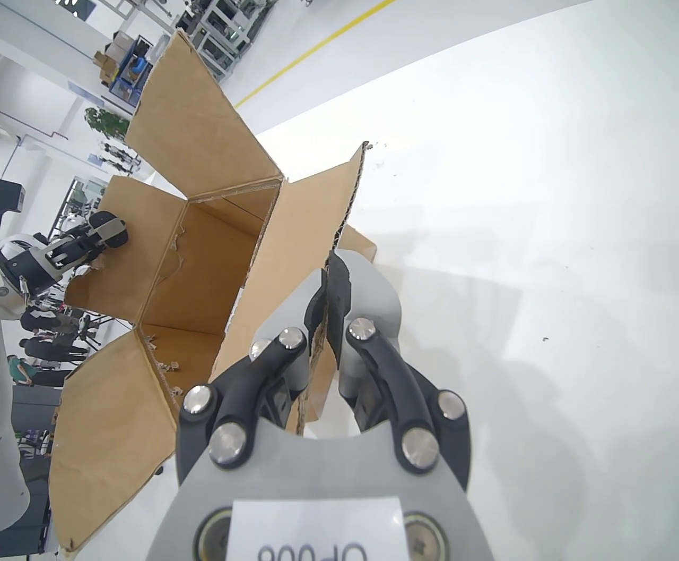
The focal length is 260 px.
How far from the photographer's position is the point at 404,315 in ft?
0.909

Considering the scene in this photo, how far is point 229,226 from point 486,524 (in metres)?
0.518

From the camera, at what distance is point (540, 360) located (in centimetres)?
18.8

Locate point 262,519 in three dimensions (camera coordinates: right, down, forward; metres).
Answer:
(-0.012, 0.047, 0.044)

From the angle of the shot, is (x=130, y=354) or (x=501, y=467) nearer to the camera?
(x=501, y=467)

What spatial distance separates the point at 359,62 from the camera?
169.0cm

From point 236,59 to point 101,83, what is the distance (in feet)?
8.876

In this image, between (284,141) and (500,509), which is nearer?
(500,509)

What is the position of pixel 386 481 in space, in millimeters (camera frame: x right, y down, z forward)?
(12, 45, 51)

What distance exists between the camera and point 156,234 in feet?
1.391

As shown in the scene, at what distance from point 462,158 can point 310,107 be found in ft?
6.665

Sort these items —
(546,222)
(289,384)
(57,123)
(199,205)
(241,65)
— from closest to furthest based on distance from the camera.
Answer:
(289,384)
(546,222)
(199,205)
(241,65)
(57,123)

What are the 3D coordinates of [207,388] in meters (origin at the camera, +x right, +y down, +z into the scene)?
(-0.034, 0.033, 0.070)

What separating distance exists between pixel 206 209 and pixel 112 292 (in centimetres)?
20.9

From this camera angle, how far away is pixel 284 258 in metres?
0.178

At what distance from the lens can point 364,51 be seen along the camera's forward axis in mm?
1690

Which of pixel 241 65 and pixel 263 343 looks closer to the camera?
pixel 263 343

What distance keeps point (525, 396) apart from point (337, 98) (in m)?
0.572

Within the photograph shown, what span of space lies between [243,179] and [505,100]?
0.309 m

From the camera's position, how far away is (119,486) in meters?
0.200

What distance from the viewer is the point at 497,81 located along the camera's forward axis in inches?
11.08

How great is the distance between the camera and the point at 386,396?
6.9cm

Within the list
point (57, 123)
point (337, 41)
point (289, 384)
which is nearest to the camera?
point (289, 384)
